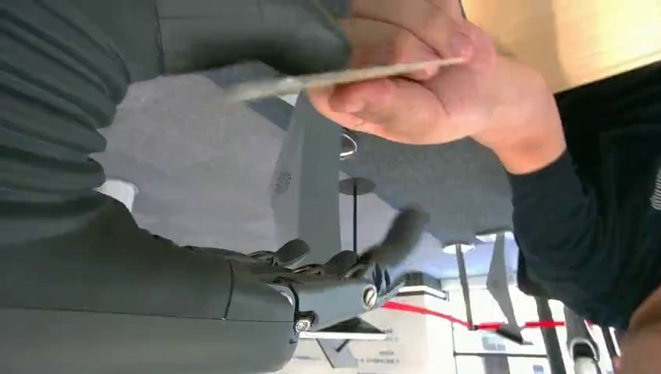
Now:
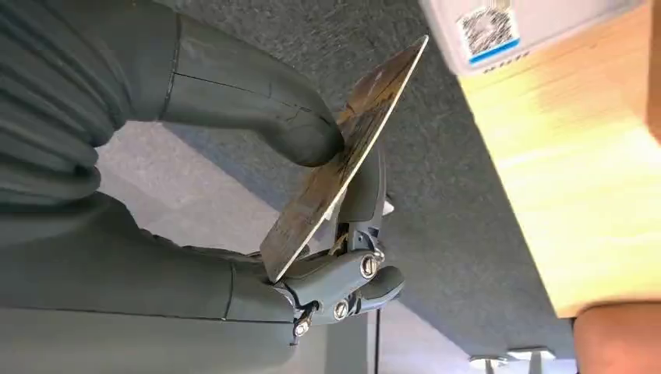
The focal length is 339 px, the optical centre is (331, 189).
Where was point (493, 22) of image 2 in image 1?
out of view
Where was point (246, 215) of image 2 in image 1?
[212, 109]
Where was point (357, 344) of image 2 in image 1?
[329, 212]
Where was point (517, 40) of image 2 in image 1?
out of view
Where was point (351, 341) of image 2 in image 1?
[324, 209]
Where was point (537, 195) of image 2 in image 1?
out of view
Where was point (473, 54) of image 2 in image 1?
out of view
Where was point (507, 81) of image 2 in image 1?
out of view
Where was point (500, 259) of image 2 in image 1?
[468, 140]
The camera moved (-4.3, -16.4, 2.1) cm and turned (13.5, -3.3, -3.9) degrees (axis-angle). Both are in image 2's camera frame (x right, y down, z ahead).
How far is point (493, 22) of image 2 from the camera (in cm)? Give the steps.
Same point in image 1: out of view, so can't triangulate
Depth ≈ 14.7 cm
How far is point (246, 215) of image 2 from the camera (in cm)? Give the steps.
Same point in image 1: (212, 109)
Lens distortion: small
Without the rotation = (212, 109) rotated by (-13.5, 3.3, 3.9) degrees = (239, 184)
Disparity in y = 184 - 215 = -31 px
Pixels from centre = 184 - 189 = -5 px
Depth = (focal length · move down - pixels from centre · move ahead) / disparity = (339 · (-16.4) - (-5) · 2.1) / (-31) = (-5559.6 - (-10.5)) / (-31) = -5549.1 / (-31) = 179.0 cm
